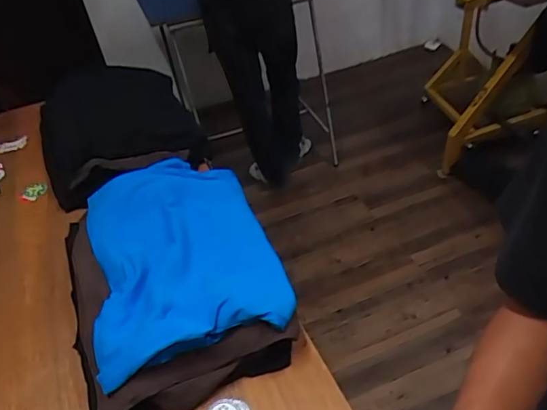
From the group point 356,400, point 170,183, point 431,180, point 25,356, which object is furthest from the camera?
point 431,180

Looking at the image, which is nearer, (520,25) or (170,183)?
(170,183)

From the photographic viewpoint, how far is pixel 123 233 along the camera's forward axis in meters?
1.001

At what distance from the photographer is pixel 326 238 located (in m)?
2.229

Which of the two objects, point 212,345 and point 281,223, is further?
point 281,223

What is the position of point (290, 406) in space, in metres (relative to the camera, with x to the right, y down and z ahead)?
(0.026, 0.310, 0.766)

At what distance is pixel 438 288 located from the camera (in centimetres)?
195.1

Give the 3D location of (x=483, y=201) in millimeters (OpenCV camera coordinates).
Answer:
(963, -15, 2306)

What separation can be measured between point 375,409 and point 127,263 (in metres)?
1.022

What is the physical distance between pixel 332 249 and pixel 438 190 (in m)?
0.671

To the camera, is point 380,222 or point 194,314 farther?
point 380,222

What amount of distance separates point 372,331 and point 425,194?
88.8 cm

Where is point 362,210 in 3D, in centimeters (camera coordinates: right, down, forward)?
(41.9, 2.7, 238.1)

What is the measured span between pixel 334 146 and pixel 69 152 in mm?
1725

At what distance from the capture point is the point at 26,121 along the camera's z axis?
4.794 feet

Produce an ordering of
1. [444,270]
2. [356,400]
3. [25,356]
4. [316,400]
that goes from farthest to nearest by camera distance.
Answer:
[444,270], [356,400], [25,356], [316,400]

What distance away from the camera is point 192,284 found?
87.8 centimetres

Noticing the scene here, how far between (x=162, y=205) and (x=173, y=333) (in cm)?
38.5

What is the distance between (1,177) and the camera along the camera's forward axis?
1.325m

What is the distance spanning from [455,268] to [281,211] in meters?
0.810

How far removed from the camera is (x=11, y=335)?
92.5 cm

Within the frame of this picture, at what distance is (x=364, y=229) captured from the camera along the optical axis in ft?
7.390

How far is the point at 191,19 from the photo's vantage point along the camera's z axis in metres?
2.303
